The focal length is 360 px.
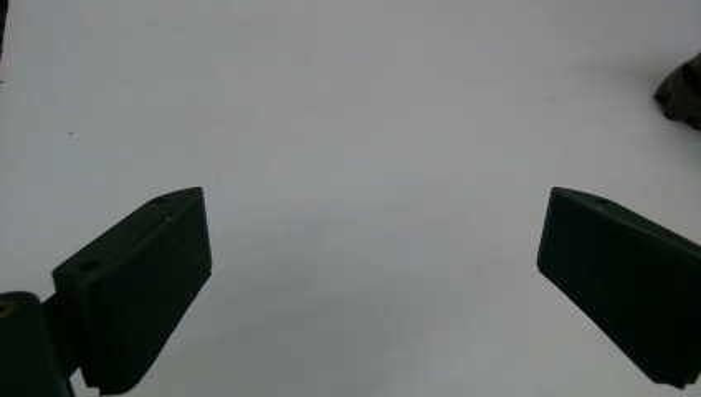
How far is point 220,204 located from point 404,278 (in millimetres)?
116

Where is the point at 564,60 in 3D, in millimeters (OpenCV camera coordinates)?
(213, -138, 355)

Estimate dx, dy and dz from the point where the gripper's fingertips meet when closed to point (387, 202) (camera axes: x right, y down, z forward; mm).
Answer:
(14, -5, 120)

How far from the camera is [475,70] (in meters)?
0.322

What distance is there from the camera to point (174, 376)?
0.165m

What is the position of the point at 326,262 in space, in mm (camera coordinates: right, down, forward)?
(-14, 36, 206)

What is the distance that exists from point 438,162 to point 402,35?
0.145 meters

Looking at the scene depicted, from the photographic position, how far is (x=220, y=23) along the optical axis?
29.5cm

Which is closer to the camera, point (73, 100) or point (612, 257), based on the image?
point (612, 257)

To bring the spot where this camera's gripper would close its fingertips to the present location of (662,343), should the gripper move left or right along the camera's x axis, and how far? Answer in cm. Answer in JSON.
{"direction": "right", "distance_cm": 5.0}

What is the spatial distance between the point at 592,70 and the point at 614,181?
0.140 metres

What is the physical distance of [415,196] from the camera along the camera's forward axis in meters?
0.240

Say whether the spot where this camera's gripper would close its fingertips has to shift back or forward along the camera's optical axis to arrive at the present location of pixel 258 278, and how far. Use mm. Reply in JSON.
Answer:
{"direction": "forward", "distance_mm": 81}

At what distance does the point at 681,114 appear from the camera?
328 mm

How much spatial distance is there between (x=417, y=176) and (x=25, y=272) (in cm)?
22.5

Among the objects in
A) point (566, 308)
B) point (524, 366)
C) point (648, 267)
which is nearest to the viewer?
point (648, 267)

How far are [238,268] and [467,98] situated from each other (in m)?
0.227

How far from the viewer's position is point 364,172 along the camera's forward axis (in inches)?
9.54

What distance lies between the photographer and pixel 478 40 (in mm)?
347

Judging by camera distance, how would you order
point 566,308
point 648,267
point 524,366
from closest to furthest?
point 648,267
point 524,366
point 566,308

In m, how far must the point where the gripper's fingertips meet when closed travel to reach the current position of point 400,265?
0.106

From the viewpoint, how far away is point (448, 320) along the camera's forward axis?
201 millimetres

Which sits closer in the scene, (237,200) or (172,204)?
(172,204)

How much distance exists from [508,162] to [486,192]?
0.123ft

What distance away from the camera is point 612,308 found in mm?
78

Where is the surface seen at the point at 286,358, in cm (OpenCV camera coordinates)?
(-3.2, 7.9, 17.7)

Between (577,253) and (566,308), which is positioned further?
(566,308)
